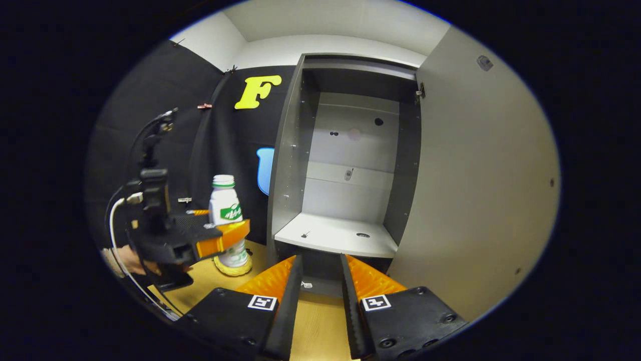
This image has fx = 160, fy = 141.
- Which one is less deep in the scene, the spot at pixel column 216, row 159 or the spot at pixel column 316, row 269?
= spot at pixel column 316, row 269
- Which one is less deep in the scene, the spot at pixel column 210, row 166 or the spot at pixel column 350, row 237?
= spot at pixel column 350, row 237
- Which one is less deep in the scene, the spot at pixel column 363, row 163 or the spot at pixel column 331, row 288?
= spot at pixel column 331, row 288
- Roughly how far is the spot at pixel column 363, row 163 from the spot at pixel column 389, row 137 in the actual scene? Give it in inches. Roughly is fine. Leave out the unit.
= 6
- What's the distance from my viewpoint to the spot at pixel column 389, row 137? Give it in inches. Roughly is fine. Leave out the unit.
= 22
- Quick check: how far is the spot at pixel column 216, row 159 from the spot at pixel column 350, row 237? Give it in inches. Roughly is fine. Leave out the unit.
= 31
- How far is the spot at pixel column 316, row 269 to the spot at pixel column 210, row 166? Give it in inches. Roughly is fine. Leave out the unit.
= 31
